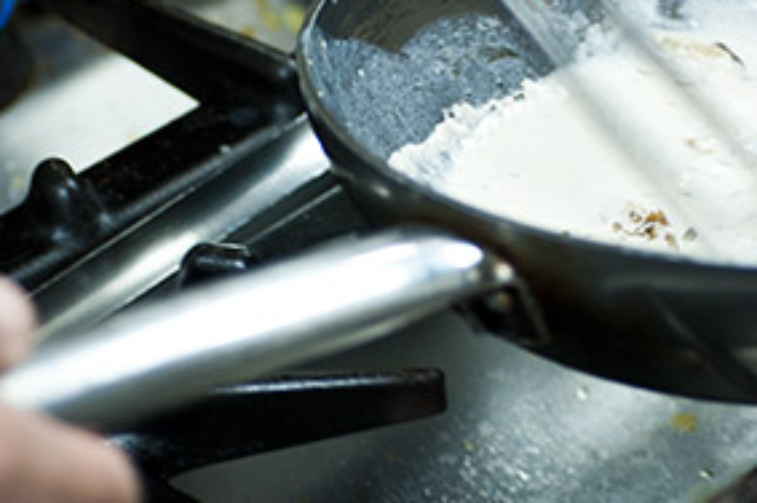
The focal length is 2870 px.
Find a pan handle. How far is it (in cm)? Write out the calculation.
Location: (250, 325)
Edges: (9, 399), (496, 260)
Size in pixels = sqrt((496 - 9)^2 + (399 - 260)^2) = 506 px
Actual size ≈ 11.4 cm
Depth = focal length * actual size / size in pixels = 2870 * 11.4 / 506 = 64.7 cm
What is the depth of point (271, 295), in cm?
65.4
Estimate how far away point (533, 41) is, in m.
0.846
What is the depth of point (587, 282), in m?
0.693
